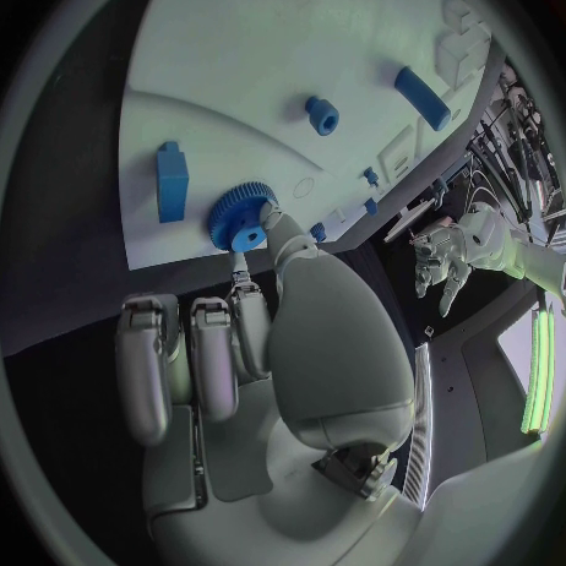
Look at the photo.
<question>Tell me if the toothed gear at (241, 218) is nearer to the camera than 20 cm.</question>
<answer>yes</answer>
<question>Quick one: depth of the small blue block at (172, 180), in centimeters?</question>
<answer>4.9</answer>
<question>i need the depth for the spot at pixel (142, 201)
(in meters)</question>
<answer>0.069</answer>
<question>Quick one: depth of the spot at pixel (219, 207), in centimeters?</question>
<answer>10.2</answer>
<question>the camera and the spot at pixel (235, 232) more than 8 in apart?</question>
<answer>no</answer>
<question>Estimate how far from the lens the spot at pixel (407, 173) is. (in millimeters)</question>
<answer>235</answer>
